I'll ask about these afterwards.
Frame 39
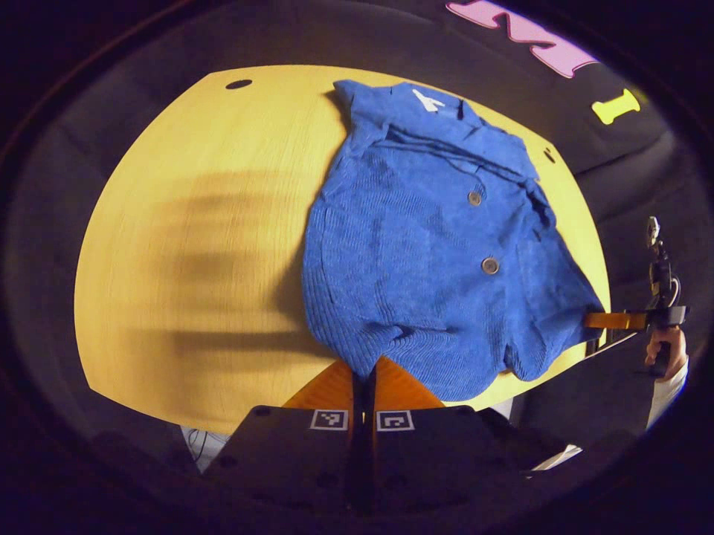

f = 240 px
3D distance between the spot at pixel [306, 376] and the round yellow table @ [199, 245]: 16.9 centimetres
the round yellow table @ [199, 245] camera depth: 19.1 centimetres
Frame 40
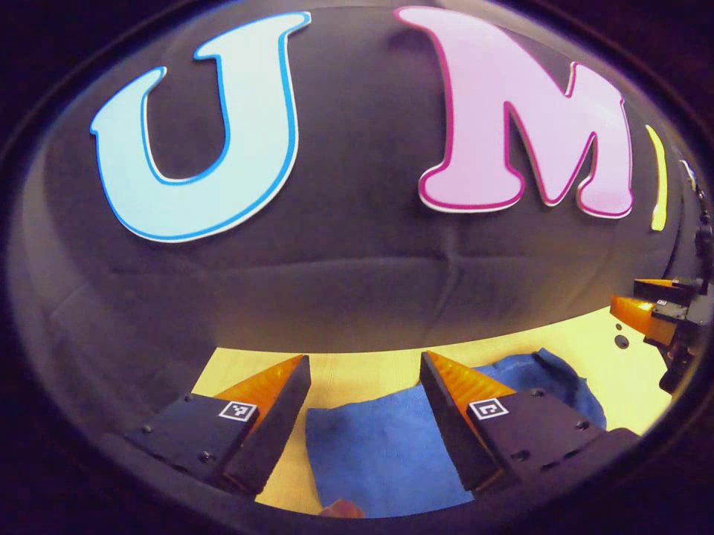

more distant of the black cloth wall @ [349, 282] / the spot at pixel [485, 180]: the black cloth wall @ [349, 282]
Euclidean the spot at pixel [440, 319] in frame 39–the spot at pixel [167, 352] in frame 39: 26.9 centimetres
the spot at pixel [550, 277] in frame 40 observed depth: 30.0 centimetres
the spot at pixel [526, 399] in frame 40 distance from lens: 6.1 centimetres
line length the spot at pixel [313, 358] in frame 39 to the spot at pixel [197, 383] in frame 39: 12.1 centimetres
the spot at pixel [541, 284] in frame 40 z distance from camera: 30.9 centimetres
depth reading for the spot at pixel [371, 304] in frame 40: 33.8 centimetres
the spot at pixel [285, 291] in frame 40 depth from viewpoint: 32.1 centimetres
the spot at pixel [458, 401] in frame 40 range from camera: 7.9 centimetres
